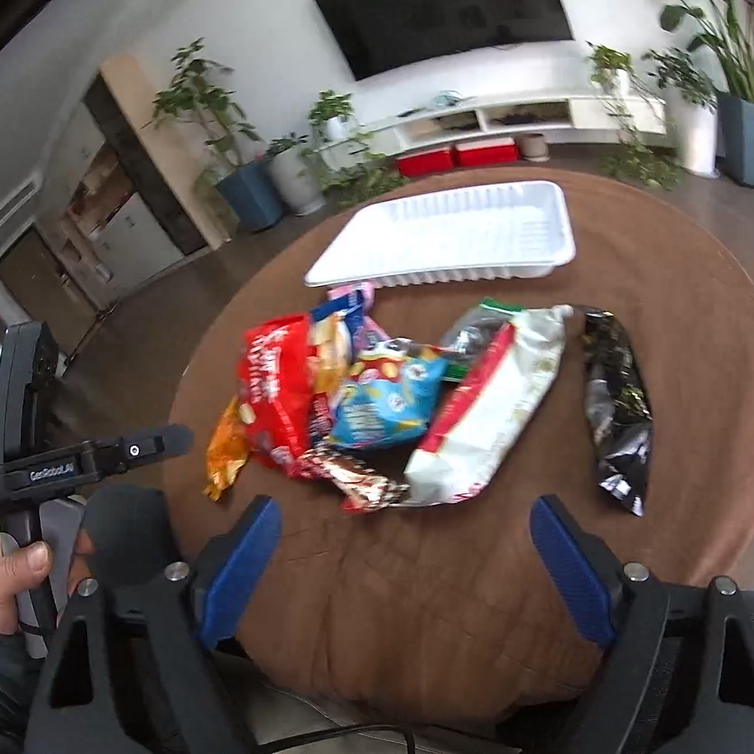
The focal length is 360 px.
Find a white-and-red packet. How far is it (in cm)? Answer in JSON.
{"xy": [490, 406], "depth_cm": 20.4}
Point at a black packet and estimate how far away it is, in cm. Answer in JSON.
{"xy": [617, 406], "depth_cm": 17.1}
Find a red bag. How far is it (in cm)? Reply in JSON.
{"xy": [275, 389], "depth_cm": 22.9}
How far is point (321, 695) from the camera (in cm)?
15.5
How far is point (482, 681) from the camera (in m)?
0.136
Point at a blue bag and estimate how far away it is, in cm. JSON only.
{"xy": [385, 406], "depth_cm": 20.5}
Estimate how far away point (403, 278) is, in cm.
33.1
